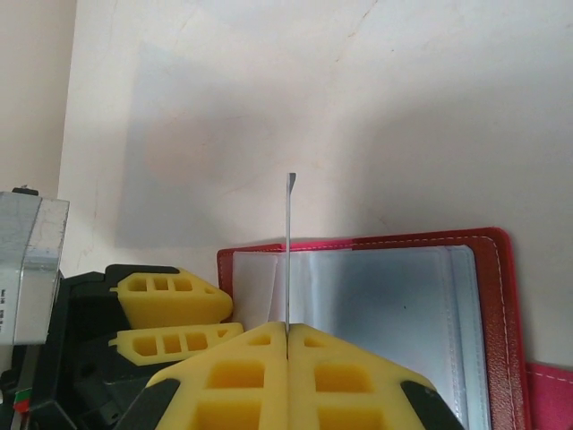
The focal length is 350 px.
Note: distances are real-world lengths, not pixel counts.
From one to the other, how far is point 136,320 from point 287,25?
0.178 m

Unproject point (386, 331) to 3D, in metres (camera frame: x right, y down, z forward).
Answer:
(0.040, 0.047, 0.140)

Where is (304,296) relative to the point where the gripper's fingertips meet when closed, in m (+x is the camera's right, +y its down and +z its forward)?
(0.008, 0.006, 0.078)

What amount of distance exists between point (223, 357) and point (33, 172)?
0.644m

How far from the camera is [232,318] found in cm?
21.2

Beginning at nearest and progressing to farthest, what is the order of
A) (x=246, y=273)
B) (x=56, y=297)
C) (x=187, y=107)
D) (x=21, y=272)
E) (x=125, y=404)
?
(x=21, y=272) < (x=125, y=404) < (x=56, y=297) < (x=246, y=273) < (x=187, y=107)

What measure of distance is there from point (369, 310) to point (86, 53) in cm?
52.3

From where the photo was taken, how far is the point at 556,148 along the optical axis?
0.341ft

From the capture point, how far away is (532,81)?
109mm

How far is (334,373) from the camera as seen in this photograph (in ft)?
0.236

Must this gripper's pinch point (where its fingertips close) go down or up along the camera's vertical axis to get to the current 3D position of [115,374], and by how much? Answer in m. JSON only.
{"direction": "down", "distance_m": 0.031}

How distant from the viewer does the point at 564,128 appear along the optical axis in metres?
0.103

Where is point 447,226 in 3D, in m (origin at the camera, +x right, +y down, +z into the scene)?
(0.058, 0.004, 0.126)

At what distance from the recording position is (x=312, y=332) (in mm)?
84

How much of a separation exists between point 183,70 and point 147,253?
0.154 meters

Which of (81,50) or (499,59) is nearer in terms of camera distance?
(499,59)

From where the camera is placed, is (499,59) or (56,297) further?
(56,297)

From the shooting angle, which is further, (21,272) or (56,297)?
(56,297)

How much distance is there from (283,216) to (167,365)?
0.289 feet

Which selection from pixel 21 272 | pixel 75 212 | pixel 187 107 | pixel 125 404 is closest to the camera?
pixel 21 272

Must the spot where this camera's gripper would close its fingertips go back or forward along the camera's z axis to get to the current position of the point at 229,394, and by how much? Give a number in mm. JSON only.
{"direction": "back", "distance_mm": 34}

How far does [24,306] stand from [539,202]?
0.547 ft

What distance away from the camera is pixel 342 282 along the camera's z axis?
15.7 centimetres

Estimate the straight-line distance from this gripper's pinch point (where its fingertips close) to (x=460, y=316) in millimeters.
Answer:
65

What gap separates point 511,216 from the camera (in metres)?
0.111

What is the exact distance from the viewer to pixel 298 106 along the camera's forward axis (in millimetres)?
181

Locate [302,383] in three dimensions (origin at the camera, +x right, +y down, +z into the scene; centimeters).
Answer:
(0.3, 3.0, 6.3)
